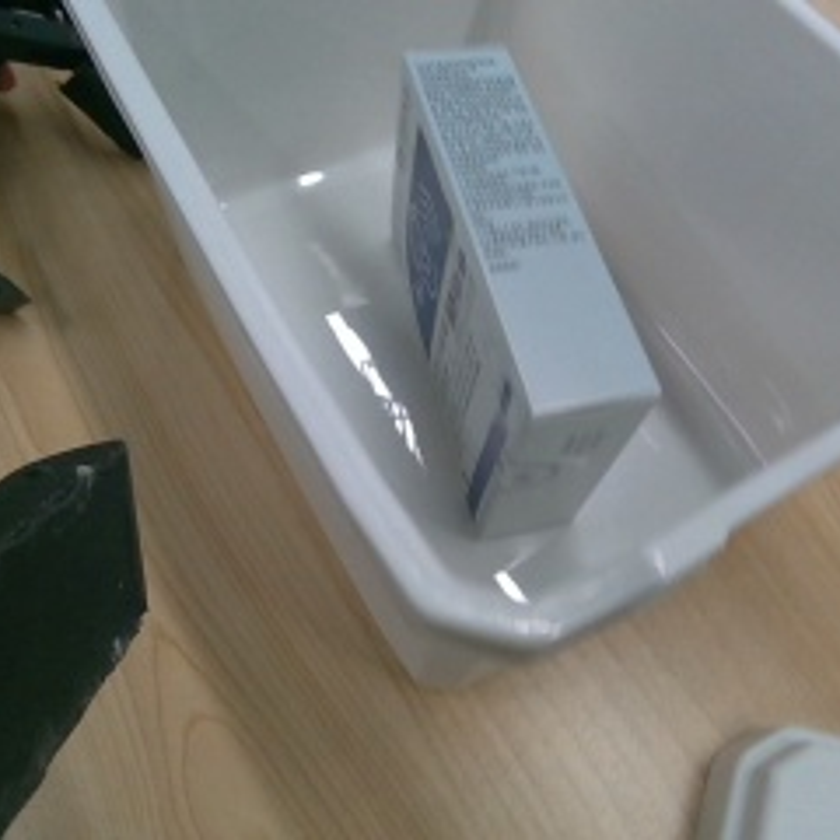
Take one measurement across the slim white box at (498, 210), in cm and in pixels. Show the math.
Physical size ≈ 15.1 cm
Edge pixels: (455, 49), (578, 505)
Size in the image = √((578 − 455)² + (505 − 49)²) = 472 px
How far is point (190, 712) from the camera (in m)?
0.230
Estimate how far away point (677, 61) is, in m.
0.257
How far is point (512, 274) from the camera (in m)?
0.203
